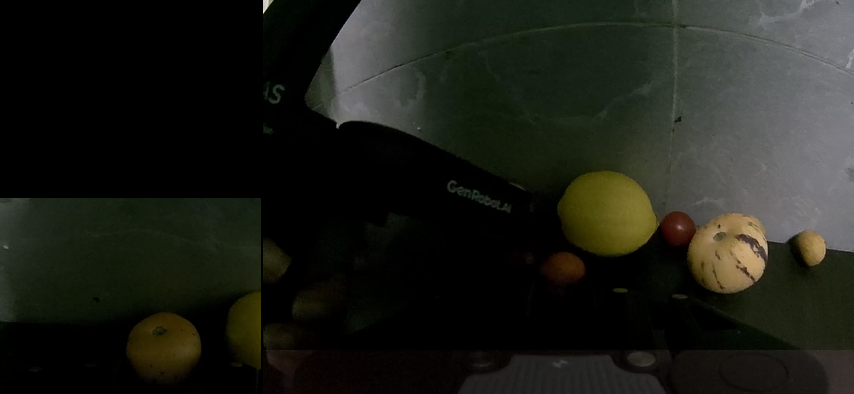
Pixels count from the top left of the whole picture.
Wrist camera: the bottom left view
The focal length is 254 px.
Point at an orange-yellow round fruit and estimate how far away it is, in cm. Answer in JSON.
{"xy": [163, 347], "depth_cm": 12.5}
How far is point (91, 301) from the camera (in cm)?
15.5
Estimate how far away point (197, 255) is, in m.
0.131
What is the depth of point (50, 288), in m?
0.139
